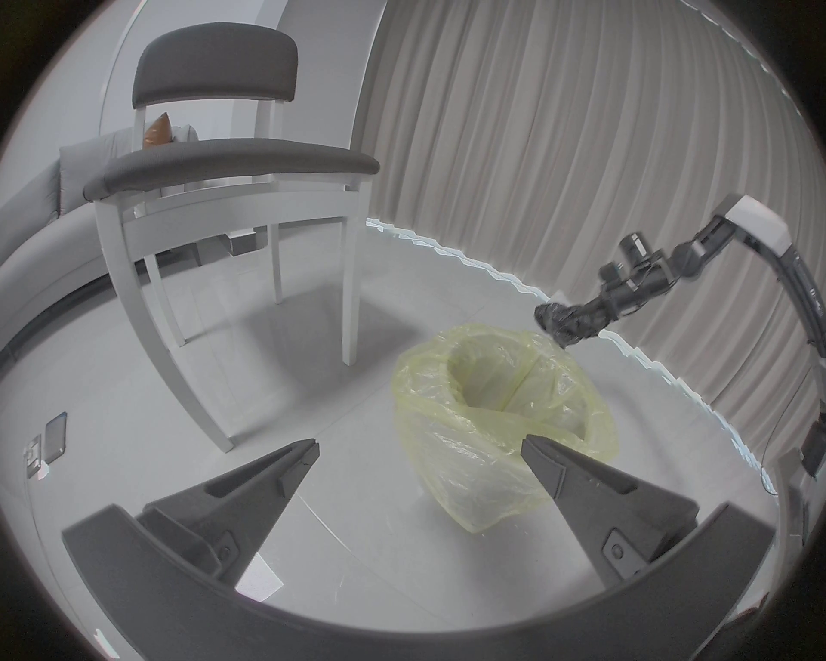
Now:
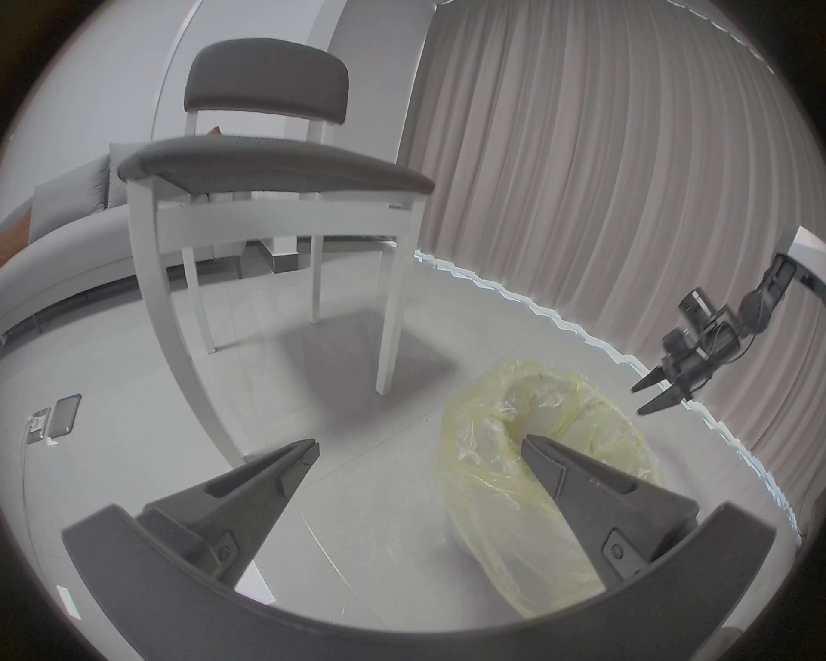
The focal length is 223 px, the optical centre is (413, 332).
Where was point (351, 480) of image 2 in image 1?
[328, 446]
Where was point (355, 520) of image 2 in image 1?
[337, 480]
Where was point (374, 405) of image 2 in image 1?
[343, 375]
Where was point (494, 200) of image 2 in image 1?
[453, 167]
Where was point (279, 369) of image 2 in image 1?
[249, 352]
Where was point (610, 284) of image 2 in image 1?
[567, 248]
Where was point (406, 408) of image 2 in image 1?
[372, 375]
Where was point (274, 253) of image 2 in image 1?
[231, 235]
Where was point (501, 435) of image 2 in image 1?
[445, 388]
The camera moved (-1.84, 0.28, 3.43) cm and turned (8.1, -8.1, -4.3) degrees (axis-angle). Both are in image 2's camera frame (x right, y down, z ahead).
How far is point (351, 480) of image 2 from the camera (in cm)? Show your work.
Same point in image 1: (328, 446)
Lens distortion: too large to triangulate
Estimated depth ≈ 32.5 cm
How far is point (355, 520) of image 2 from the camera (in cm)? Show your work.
Same point in image 1: (337, 480)
Lens distortion: too large to triangulate
Estimated depth ≈ 27.1 cm
